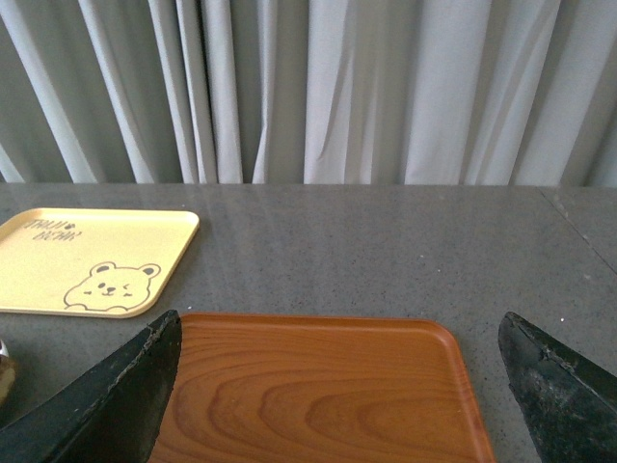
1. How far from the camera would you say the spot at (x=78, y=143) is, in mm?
684
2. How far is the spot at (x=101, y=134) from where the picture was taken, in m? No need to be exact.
0.71
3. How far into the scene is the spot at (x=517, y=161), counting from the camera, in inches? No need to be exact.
26
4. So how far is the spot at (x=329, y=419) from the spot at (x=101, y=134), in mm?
652
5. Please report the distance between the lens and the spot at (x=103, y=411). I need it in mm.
67
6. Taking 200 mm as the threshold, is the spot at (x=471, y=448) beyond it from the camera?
Yes
